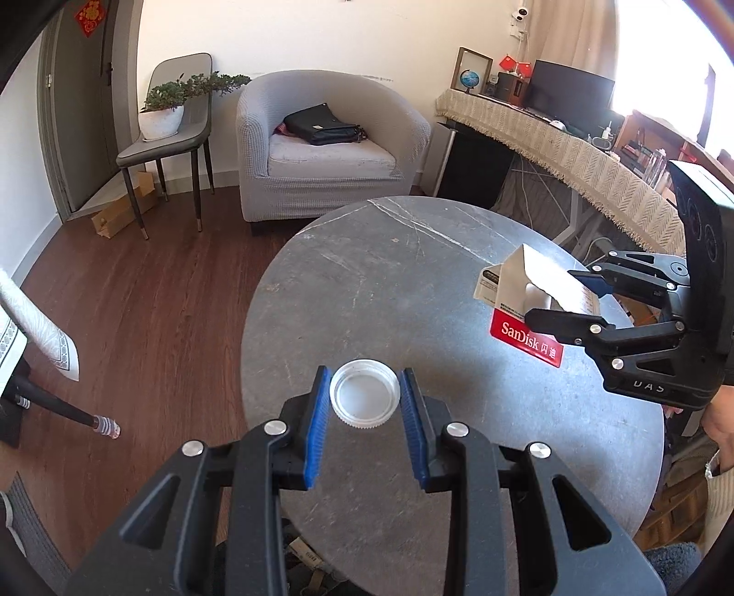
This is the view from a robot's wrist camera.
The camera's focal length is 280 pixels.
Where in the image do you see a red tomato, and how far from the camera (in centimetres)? can't see any red tomato
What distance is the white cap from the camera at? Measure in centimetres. 11.7
